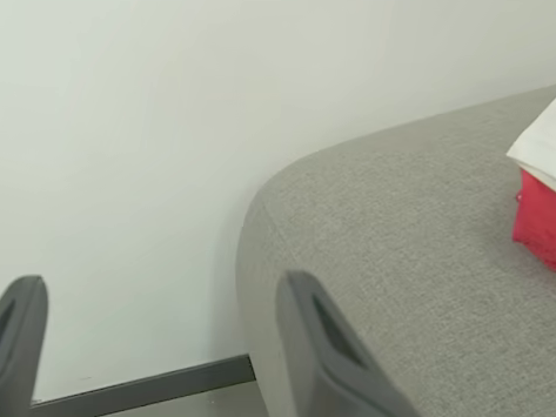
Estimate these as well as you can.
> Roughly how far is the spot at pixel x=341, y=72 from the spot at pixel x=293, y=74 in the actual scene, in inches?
about 2 in
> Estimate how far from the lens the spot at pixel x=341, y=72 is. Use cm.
about 61 cm
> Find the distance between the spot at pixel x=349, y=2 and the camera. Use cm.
about 58 cm
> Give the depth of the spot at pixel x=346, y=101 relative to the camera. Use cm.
about 62 cm
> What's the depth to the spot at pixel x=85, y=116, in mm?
about 554 mm
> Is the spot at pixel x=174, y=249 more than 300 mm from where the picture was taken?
yes
